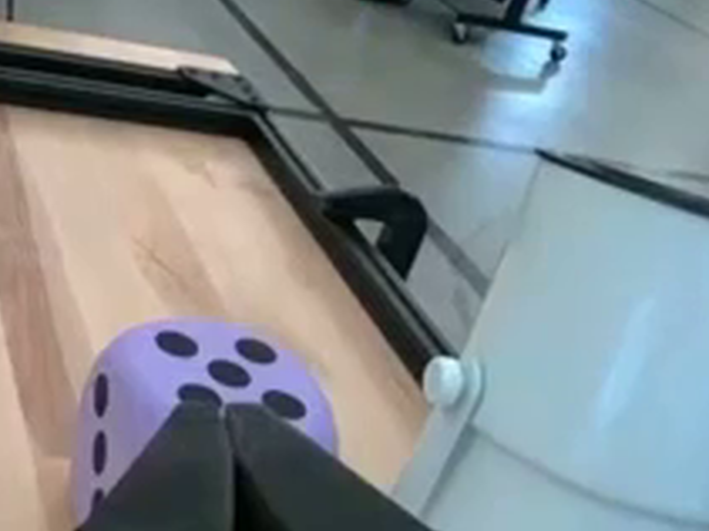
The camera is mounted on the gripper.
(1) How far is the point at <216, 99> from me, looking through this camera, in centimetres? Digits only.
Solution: 85.3
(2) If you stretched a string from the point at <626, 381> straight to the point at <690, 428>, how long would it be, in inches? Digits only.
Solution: 1.0
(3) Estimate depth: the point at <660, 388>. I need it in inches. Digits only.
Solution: 14.4
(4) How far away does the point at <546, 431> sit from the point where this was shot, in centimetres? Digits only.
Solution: 37.4
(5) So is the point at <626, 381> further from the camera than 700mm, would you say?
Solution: No.
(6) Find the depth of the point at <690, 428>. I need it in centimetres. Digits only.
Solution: 37.0
